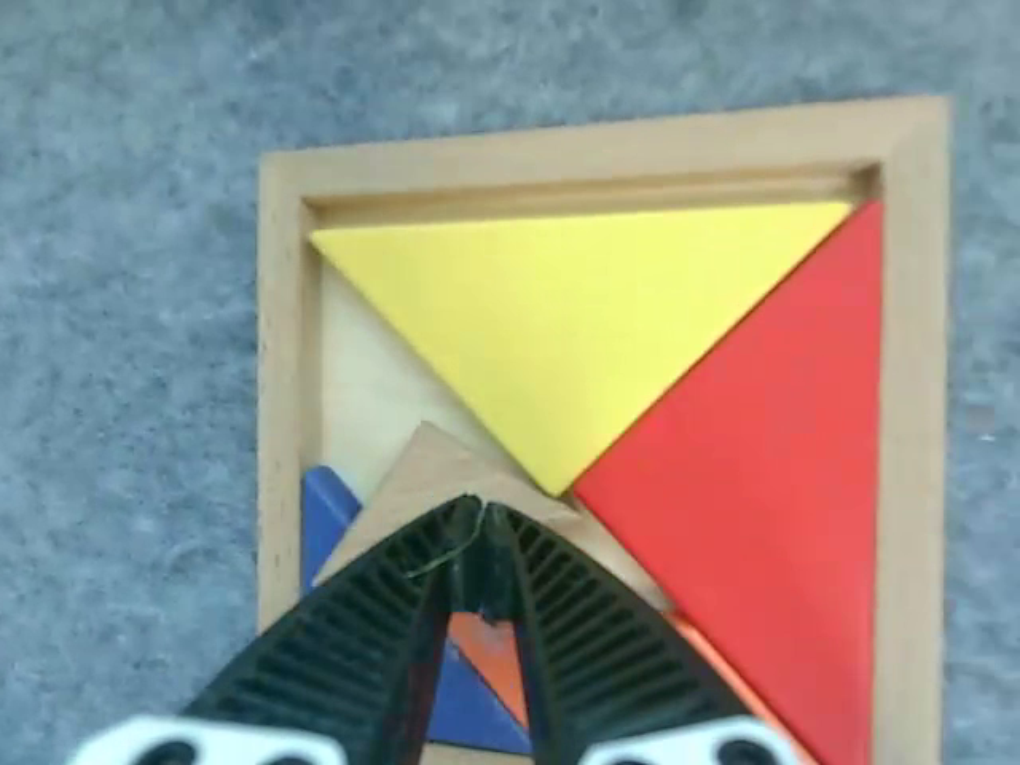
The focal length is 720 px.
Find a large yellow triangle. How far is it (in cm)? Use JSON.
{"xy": [582, 313], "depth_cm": 12.5}
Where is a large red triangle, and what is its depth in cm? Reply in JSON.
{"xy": [765, 477], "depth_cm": 11.7}
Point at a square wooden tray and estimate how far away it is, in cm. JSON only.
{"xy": [603, 147], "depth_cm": 12.4}
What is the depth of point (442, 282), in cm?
13.1
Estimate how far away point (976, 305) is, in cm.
11.8
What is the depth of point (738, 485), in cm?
11.8
